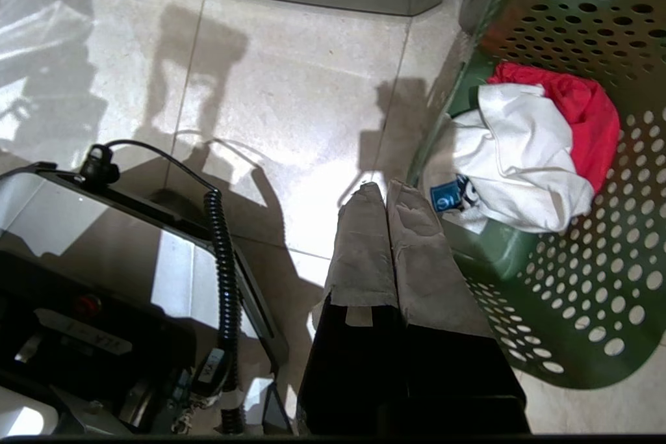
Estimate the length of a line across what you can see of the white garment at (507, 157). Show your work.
Real span ≈ 20.5 cm
Endpoints: (507, 83), (507, 223)
Span in pixels = 223 - 83 = 140 px
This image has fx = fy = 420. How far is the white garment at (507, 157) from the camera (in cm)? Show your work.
Distance from the camera = focal length · real span / span in pixels = 420 · 20.5 / 140 = 61.5 cm
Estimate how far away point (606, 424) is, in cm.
71.0
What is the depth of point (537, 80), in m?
0.592
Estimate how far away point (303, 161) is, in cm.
71.9
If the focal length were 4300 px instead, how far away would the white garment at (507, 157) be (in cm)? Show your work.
Distance from the camera = focal length · real span / span in pixels = 4300 · 20.5 / 140 = 629.6 cm
